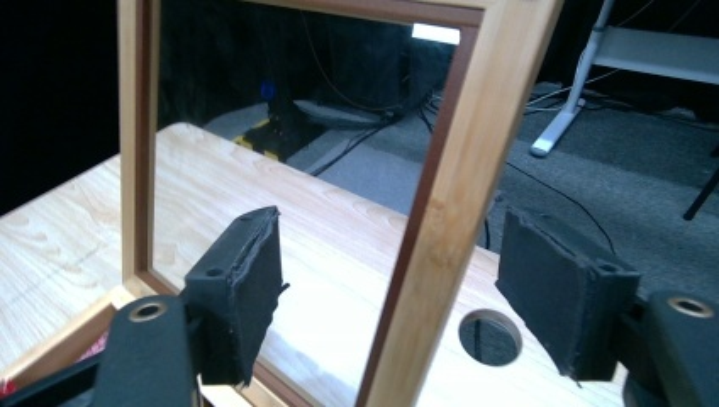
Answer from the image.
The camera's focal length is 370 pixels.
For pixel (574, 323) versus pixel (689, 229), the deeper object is pixel (689, 229).
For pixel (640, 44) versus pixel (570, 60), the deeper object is pixel (570, 60).
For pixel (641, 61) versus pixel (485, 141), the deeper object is pixel (641, 61).
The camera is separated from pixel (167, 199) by 23.9 cm.
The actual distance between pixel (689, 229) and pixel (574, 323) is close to 149.1 cm.
